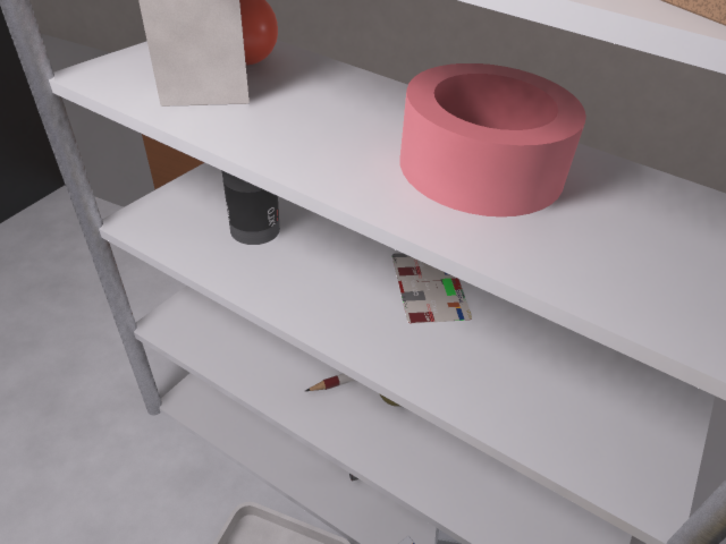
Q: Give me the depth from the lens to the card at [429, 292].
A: roughly 48.0 cm
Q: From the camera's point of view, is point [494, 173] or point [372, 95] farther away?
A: point [372, 95]
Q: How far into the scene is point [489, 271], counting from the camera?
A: roughly 29.7 cm
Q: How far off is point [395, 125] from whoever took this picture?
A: roughly 41.1 cm
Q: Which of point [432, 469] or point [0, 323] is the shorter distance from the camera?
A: point [432, 469]
